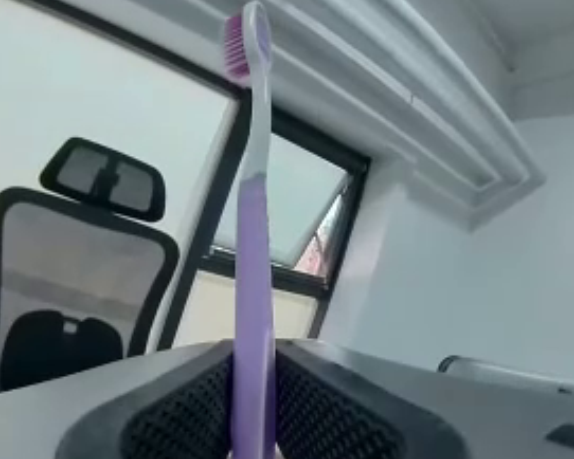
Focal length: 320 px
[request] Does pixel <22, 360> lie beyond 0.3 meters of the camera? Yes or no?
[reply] Yes.
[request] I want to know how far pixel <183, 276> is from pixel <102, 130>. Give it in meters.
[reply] About 0.80 meters.
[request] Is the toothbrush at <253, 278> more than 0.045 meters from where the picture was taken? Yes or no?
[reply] Yes.
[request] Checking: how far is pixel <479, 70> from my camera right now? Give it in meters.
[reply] About 2.11 meters.
